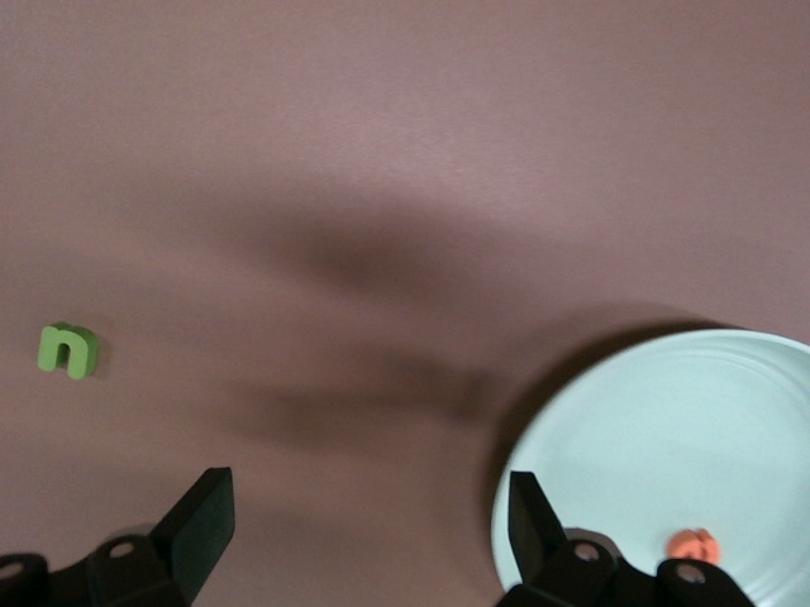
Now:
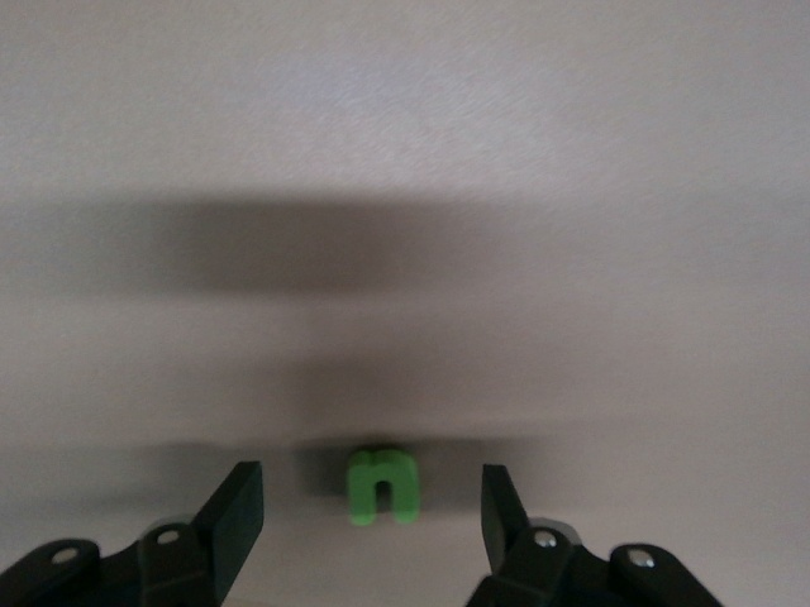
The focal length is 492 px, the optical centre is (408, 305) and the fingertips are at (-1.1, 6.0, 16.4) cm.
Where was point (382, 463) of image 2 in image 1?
[67, 330]
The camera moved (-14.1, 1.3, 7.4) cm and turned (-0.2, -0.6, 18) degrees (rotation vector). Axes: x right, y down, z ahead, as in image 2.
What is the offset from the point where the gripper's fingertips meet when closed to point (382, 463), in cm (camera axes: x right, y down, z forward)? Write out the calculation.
Match in image 1: (67, 330)
Lens distortion: small
Without the rotation = (67, 330) rotated by (0.2, 0.6, -18) degrees = (99, 431)
Shift in x = 99 - 382 = -283 px
Pixels from centre = 99 - 408 = -309 px
Depth = (focal length * move right - pixels from centre * move ahead) / shift = (492 * (-14.1) - (-309) * 7.4) / (-283) = (-6937.2 - (-2286.6)) / (-283) = -4650.6 / (-283) = 16.4 cm
Right of the camera = (x - centre x) * depth / focal length = (382 - 408) * 16.4 / 492 = -0.9 cm
Down from the camera = (y - centre y) * depth / focal length = (463 - 305) * 16.4 / 492 = 5.3 cm
From the fingertips = (right, down, depth) - fingertips = (-0.9, 5.3, 16.4) - (-1.1, 6.0, 16.4) = (0.2, -0.7, 0.0) cm
Would the fingertips close on that exact spot? yes
